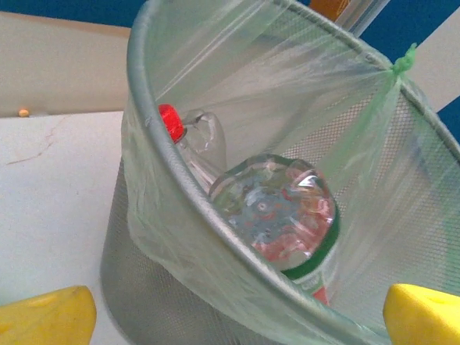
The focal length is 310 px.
In end-effector coordinates, the vertical delta from the gripper's pointing axis to the bin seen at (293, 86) is 3.3cm up.
The gripper's remaining advance to be level with the bottle seen at (197, 136) is 17.2cm.
Relative to the camera, the bin sits at a depth of 28.8cm.
Relative to where the gripper currently aims, the bottle seen at (197, 136) lies 3.2cm left and 0.1cm up.
The lateral correction needed for the bin is to the right.
